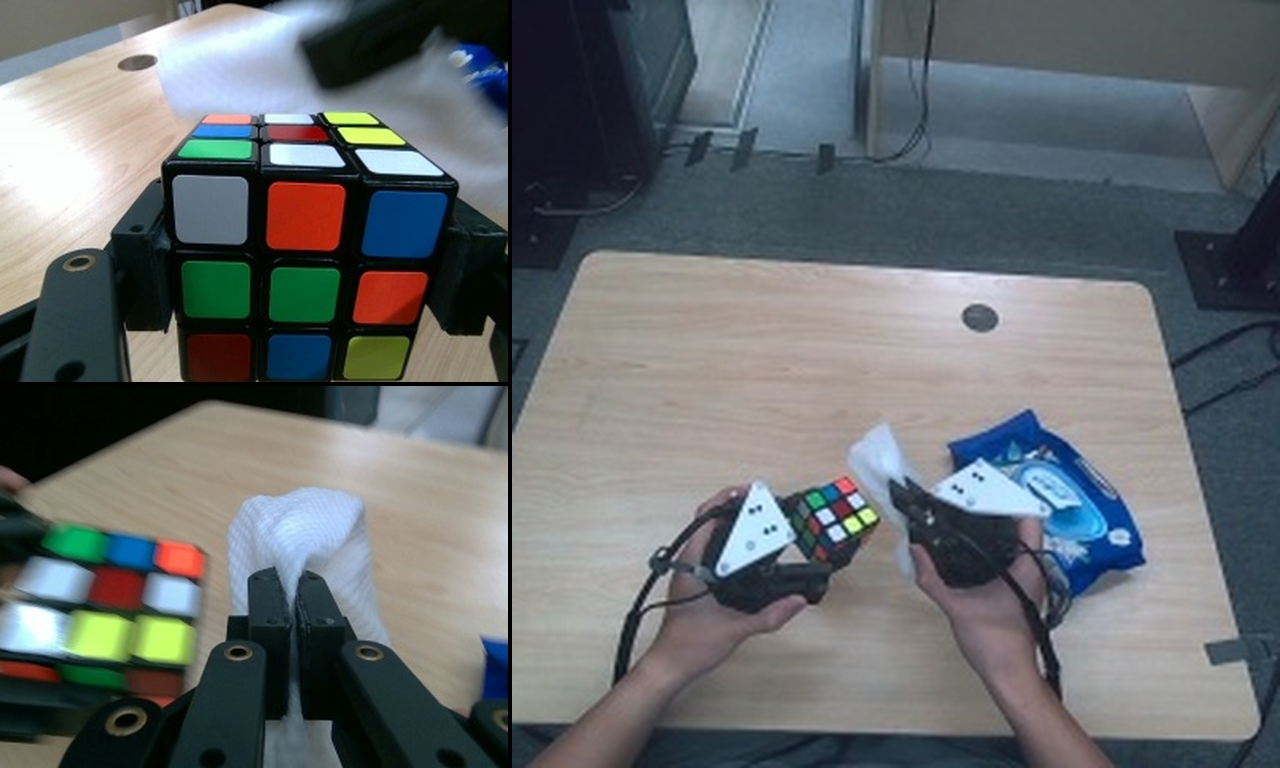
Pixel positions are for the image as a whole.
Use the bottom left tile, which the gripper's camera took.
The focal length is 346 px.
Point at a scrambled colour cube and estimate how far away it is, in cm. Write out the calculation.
Position in the image: (101, 614)
Edges: (15, 594), (195, 627)
Span in pixels = √((195 - 15)² + (627 - 594)²) = 183 px
Real span ≈ 5.5 cm
Depth = focal length × real span / span in pixels = 346 × 5.5 / 183 = 10.4 cm
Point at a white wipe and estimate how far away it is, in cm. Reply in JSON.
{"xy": [300, 536], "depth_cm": 11.5}
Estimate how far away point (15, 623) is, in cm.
9.7
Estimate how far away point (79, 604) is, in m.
0.106
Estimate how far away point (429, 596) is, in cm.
25.3
